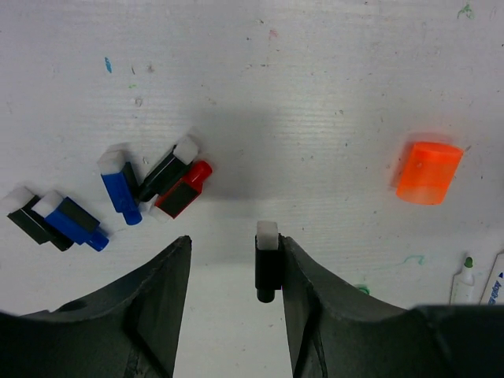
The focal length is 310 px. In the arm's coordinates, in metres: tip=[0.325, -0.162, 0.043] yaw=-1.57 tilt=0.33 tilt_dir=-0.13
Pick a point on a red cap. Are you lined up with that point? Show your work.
Red cap: at (202, 170)
Where the gripper would land: (239, 206)
Offset right in the picture ≈ -0.018 m
Offset up in the picture ≈ 0.026 m
Picture right, in the arm's axes = (cos(yaw), sin(yaw)) = (cos(-1.57), sin(-1.57)) = (0.001, -1.000)
Picture up, in the arm's axes = (-sin(yaw), cos(yaw)) = (1.000, 0.001)
Move = offset right · picture right + offset up · picture up = -0.018 · (0.001, -1.000) + 0.026 · (1.000, 0.001) = (0.026, 0.018) m
New position = tip + move = (0.325, -0.162) + (0.026, 0.018) = (0.351, -0.144) m
Length of the move = √(0.026² + 0.018²) = 0.032 m
Lined up (within 0.02 m)? 0.032 ≥ 0.02, so no
